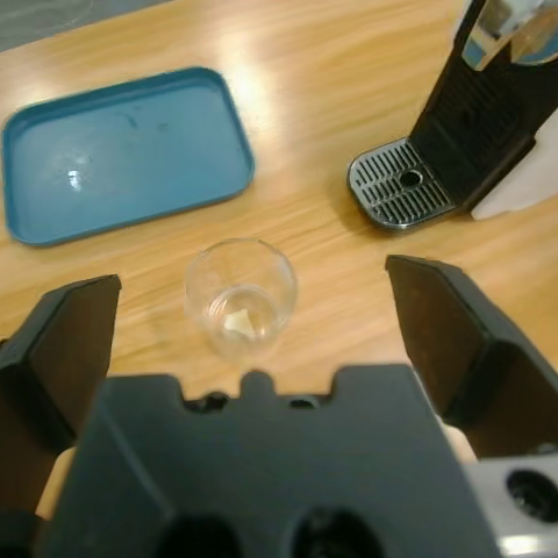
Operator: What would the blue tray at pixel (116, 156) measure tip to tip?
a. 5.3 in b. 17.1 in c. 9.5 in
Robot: c.
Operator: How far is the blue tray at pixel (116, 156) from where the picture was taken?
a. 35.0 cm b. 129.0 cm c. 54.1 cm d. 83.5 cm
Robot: a.
